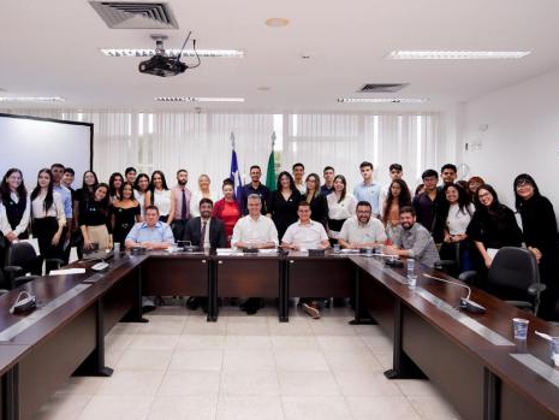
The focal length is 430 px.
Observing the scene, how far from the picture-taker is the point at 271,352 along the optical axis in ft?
12.7

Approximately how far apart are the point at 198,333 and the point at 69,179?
9.53 ft

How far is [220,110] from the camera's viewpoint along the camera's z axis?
7.66m

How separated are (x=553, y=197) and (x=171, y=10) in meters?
4.65

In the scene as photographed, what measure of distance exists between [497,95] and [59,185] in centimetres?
614

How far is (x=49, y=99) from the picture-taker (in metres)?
6.51

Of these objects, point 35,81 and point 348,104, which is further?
point 348,104

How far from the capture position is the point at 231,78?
5316mm

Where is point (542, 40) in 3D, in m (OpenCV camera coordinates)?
(2.33, -1.51, 3.97)

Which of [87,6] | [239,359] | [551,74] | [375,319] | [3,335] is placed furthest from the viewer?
[551,74]

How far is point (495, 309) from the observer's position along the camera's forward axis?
9.38 feet

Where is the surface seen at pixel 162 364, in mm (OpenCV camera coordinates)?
(-965, 1264, 3547)

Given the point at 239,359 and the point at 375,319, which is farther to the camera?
the point at 375,319

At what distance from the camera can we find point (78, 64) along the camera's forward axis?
4.53 metres

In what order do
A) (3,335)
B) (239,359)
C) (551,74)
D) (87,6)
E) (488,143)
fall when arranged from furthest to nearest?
(488,143) → (551,74) → (239,359) → (87,6) → (3,335)

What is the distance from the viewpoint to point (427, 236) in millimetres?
4751

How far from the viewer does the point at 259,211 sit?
5.19m

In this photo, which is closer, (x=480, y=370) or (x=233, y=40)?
(x=480, y=370)

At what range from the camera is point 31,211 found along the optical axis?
199 inches

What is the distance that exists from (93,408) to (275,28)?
314 cm

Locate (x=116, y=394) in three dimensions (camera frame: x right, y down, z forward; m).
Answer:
(-1.16, 1.30, 3.03)

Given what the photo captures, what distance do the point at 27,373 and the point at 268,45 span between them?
10.5ft

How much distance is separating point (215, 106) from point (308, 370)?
5.01 metres
